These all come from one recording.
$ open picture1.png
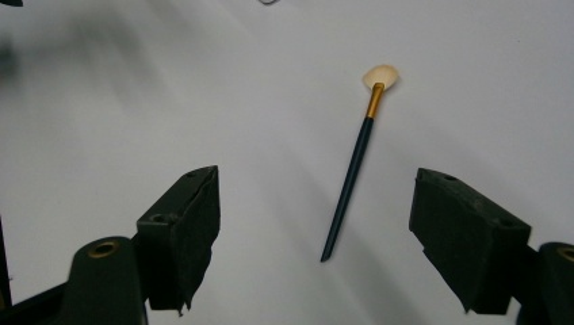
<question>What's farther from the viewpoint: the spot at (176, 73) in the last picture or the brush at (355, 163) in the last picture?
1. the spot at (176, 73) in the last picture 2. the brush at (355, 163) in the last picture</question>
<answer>1</answer>
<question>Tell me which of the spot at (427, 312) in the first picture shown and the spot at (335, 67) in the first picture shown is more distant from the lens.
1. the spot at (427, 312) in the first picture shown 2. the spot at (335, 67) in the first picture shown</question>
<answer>2</answer>
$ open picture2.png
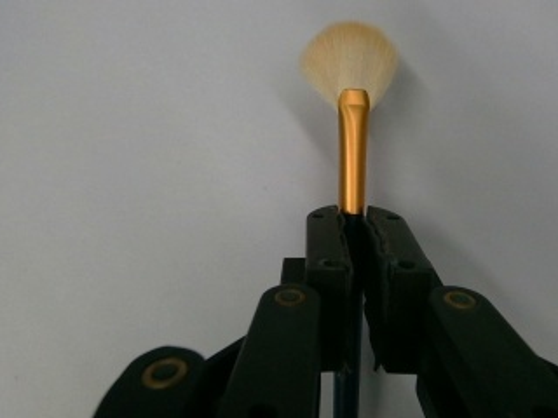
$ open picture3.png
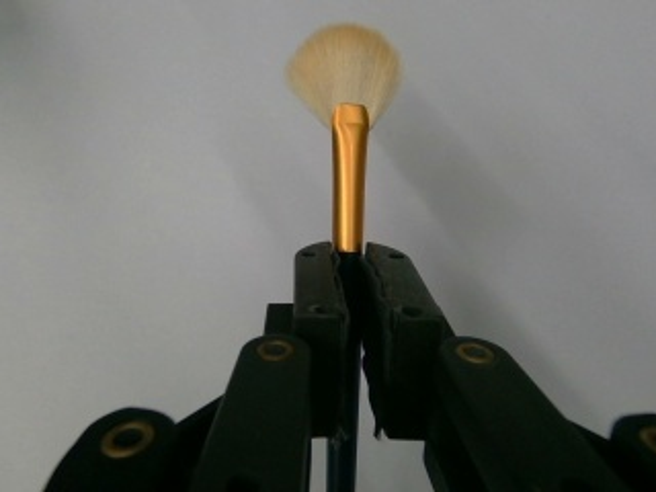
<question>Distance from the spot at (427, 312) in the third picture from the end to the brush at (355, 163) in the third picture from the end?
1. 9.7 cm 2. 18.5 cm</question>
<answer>1</answer>
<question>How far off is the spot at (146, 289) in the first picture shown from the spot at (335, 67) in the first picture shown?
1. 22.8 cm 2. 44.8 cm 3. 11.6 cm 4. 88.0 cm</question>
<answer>1</answer>
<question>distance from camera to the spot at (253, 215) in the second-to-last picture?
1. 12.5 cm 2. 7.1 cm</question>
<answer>1</answer>
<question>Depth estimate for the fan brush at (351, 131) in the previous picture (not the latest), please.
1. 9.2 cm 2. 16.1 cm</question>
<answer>1</answer>
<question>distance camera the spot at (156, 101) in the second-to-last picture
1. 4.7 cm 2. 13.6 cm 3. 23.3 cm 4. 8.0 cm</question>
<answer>2</answer>
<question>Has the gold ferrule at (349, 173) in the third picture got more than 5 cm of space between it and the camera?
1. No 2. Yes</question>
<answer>2</answer>
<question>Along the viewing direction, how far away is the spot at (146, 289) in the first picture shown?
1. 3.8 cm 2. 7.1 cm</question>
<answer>2</answer>
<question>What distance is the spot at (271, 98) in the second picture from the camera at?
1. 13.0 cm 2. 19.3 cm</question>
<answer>1</answer>
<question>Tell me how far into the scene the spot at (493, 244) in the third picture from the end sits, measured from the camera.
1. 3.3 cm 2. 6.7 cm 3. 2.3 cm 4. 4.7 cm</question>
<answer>2</answer>
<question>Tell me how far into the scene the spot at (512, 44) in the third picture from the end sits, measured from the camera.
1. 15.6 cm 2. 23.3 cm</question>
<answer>2</answer>
